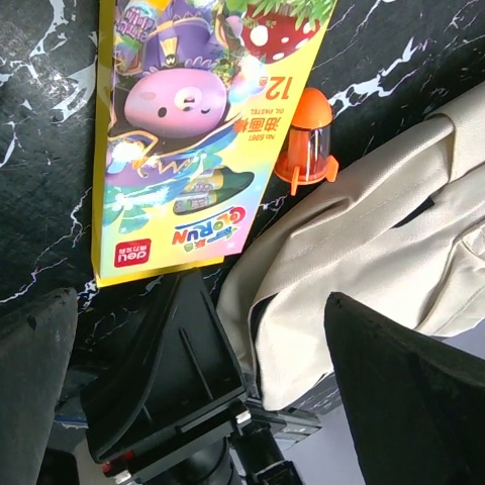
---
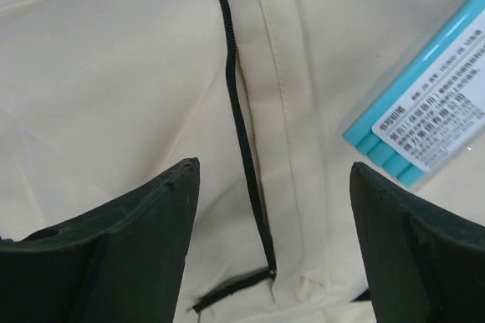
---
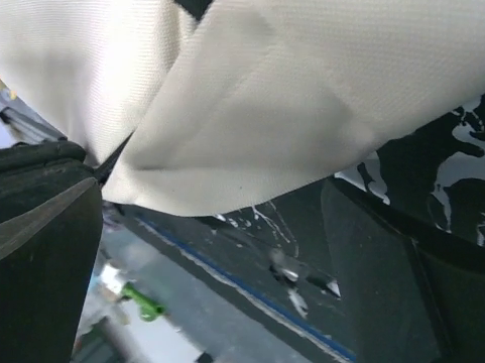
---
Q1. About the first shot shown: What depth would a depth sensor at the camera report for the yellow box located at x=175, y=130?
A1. Roughly 184 mm.

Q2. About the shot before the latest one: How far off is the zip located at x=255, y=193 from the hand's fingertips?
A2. About 25 mm.

